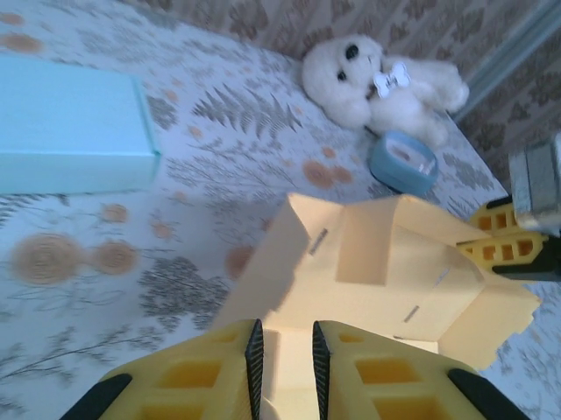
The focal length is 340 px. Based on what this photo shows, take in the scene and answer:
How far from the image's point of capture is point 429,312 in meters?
0.30

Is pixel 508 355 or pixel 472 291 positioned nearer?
pixel 472 291

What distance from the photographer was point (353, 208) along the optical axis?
185 mm

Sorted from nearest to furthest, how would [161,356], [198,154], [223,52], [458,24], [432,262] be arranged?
1. [161,356]
2. [432,262]
3. [198,154]
4. [223,52]
5. [458,24]

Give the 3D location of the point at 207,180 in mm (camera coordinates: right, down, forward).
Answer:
(-75, -29, 336)

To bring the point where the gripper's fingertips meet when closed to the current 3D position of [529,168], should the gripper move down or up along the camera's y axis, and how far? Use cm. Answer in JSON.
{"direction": "up", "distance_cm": 5.4}

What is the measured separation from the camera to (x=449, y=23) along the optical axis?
65.6 cm

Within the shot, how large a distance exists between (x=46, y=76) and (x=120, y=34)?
0.594ft

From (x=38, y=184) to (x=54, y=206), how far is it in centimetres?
2.0

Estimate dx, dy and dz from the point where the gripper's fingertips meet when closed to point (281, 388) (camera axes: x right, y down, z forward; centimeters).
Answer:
(-0.3, 8.6, 13.6)

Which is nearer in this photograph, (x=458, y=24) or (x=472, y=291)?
(x=472, y=291)

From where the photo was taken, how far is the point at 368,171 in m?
0.48

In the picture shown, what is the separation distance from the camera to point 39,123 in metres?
0.24

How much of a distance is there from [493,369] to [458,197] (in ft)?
0.95

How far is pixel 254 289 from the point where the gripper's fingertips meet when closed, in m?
0.08

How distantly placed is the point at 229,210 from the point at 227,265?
6.0 cm

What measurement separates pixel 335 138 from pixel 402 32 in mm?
319

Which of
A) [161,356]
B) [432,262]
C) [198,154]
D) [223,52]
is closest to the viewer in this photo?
[161,356]

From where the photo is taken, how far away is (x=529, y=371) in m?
0.39

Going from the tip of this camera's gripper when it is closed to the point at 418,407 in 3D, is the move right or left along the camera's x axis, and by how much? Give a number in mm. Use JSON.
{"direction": "right", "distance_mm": 21}

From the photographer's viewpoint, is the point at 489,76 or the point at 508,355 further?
the point at 489,76

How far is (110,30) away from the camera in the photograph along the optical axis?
405mm

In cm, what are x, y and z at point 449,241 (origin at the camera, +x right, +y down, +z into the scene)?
(12.0, 2.3, 24.7)

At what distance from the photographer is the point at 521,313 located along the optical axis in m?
0.28

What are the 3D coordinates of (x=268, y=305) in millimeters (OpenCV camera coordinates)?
(-7, 46, 165)

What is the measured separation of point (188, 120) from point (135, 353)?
0.808ft

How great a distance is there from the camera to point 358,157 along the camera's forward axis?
0.49 meters
